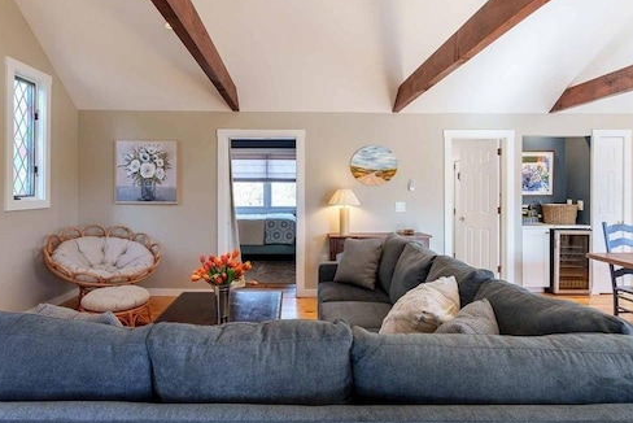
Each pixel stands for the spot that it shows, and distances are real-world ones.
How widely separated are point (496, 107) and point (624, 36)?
129 cm

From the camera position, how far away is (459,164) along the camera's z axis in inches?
217

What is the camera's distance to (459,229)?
5.55m

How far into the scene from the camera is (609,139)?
4.92 m

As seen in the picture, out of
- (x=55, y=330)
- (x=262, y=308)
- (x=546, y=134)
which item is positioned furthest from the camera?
(x=546, y=134)

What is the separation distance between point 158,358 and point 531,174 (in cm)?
583

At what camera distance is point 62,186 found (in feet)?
14.0

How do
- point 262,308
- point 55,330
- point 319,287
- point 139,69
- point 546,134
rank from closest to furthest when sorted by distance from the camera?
point 55,330, point 262,308, point 319,287, point 139,69, point 546,134

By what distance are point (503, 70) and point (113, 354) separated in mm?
4540

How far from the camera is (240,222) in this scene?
6.44 meters

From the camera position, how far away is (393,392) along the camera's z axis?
106cm

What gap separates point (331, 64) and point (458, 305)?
294 cm

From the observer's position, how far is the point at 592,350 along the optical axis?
43.4 inches

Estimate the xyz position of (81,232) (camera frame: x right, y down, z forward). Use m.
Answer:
(-2.72, 0.25, 4.37)

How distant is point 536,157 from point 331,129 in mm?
3023

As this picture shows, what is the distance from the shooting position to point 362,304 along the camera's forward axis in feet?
9.41

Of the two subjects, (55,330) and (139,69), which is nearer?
(55,330)

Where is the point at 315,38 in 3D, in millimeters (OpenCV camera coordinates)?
(-13, -1666, 3718)

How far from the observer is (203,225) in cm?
468

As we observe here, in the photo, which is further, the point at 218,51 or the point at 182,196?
the point at 182,196

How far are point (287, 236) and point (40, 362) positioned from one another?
5.50 m

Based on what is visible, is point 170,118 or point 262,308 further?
point 170,118

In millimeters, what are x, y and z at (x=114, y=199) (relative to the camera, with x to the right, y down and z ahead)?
(-2426, -150, 4565)
